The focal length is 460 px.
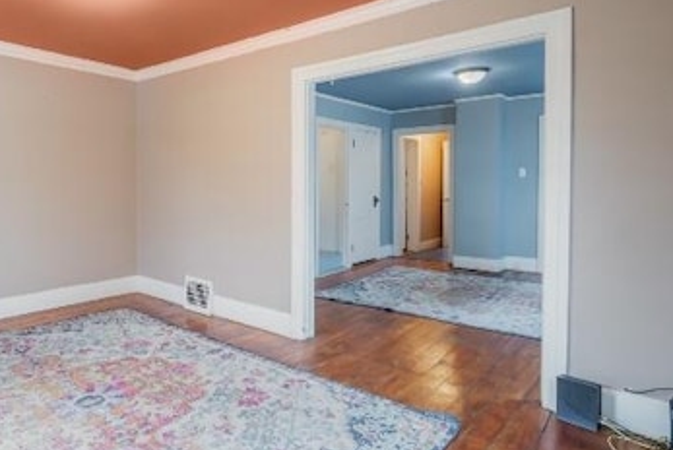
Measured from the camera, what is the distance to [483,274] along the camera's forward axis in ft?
23.4

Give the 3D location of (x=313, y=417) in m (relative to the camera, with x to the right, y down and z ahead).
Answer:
(-0.17, 1.02, 2.58)

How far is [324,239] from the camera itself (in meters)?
7.31

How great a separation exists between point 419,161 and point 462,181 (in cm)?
143

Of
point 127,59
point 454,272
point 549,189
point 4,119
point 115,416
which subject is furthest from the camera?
point 454,272

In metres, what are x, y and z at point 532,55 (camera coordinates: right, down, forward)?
(1.87, -1.75, 5.18)

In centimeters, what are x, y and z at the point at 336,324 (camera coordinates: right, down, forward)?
(-7, 87, 427)

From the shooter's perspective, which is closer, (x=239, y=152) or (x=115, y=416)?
(x=115, y=416)

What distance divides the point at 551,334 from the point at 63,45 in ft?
14.2

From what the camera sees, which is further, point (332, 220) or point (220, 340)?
point (332, 220)

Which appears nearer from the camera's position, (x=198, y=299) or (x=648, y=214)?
(x=648, y=214)

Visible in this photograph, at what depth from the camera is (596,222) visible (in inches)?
111

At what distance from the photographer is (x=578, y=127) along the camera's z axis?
9.24ft

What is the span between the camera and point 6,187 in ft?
12.0

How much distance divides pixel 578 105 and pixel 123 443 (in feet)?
9.56

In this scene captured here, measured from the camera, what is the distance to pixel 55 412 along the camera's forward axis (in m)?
2.31

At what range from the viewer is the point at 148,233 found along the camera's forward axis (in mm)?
4834

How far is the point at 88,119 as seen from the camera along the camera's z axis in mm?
4291

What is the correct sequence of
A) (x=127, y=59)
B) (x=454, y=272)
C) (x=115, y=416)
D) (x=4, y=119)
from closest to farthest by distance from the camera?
(x=115, y=416), (x=4, y=119), (x=127, y=59), (x=454, y=272)

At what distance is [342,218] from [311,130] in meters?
3.31

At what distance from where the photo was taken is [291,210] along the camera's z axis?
383 centimetres

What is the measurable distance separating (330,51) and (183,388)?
8.61ft

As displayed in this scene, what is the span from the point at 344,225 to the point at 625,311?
174 inches
